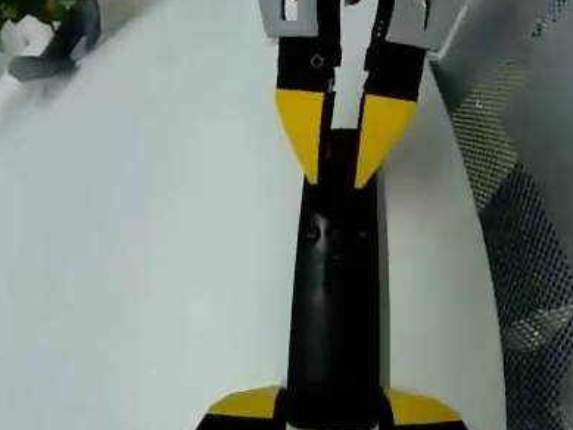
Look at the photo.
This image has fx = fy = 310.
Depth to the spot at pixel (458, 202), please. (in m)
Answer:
0.150 m
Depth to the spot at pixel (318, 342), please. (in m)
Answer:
0.116 m
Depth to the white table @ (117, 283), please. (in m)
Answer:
0.160 m
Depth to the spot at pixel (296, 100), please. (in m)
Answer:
0.118 m
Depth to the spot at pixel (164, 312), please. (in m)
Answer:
0.147 m
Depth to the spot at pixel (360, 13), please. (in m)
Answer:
0.270 m
